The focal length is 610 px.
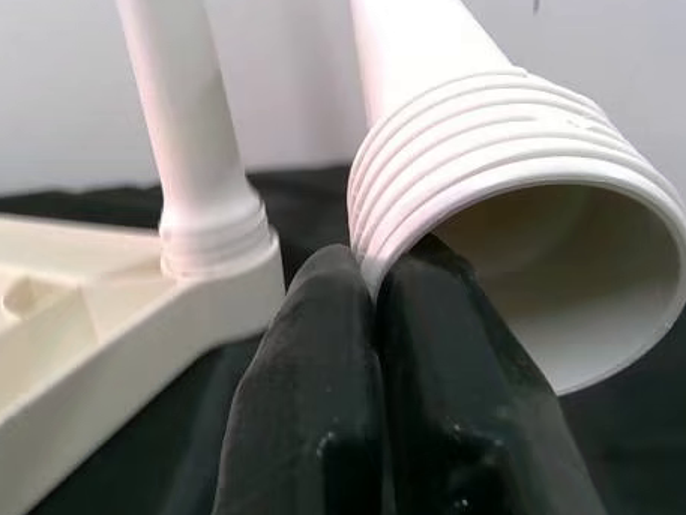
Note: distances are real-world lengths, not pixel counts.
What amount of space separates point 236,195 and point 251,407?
21.4 centimetres

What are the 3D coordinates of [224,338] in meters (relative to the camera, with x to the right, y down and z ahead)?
(-0.057, 0.039, 0.292)

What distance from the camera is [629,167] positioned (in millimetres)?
79

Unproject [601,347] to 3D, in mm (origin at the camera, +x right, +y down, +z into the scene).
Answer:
(40, 14, 98)

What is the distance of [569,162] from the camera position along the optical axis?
0.076 metres

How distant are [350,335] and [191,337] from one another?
0.752 ft

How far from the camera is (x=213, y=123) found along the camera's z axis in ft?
0.822

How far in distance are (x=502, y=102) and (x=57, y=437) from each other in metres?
0.200

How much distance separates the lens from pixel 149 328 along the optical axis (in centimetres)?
25.5

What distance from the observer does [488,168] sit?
0.253 ft

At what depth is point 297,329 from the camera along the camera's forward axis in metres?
0.067

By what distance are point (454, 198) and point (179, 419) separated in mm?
215

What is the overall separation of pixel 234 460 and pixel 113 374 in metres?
0.198

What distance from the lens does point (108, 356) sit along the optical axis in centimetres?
23.6

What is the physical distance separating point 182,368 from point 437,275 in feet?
0.754

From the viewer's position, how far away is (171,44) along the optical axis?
0.229 meters

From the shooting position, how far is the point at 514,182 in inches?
2.93

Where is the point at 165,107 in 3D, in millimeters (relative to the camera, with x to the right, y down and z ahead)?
(-72, -61, 239)
